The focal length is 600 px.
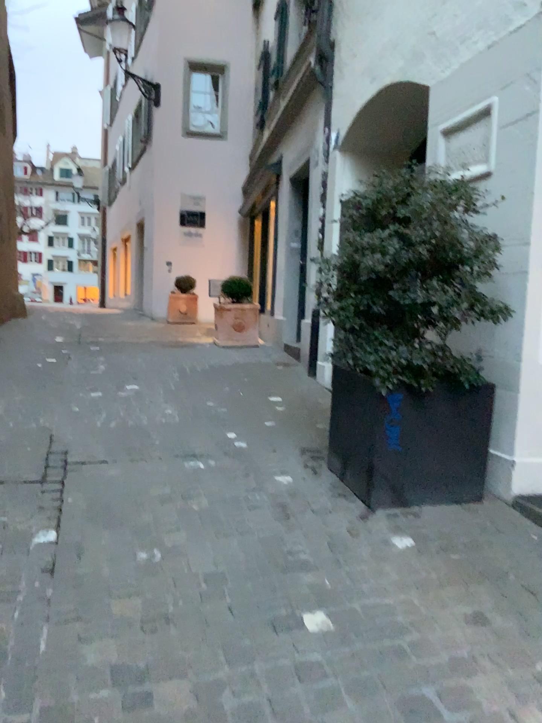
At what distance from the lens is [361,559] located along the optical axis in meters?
2.34

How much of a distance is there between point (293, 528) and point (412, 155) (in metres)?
2.49

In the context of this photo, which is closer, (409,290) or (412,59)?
(409,290)

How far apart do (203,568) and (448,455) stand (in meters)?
1.34

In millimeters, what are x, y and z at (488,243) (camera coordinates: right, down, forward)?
(996, -504, 2730)

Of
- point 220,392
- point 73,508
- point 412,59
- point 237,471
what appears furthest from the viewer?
point 220,392

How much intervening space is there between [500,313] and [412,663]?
1.60m

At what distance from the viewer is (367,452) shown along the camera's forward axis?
114 inches

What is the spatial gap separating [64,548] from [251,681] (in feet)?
3.45

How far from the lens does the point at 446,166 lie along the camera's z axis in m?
3.56

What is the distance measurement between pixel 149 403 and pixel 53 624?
2571 mm

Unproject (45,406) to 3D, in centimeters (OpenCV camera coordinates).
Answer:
(-157, 37, 417)

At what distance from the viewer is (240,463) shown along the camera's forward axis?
3357 mm

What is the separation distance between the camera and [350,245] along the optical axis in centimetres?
289

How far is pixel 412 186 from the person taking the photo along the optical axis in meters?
2.68

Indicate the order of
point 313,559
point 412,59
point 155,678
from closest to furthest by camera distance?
1. point 155,678
2. point 313,559
3. point 412,59

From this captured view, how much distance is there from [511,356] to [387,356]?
608 millimetres

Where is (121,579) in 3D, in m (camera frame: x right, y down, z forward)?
(-0.54, 0.81, 2.16)

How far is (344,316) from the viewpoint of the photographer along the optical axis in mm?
2951

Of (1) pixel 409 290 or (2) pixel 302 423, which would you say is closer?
(1) pixel 409 290

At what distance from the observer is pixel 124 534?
2.49 meters

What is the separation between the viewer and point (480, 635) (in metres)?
1.90

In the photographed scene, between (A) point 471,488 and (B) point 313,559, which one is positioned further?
(A) point 471,488
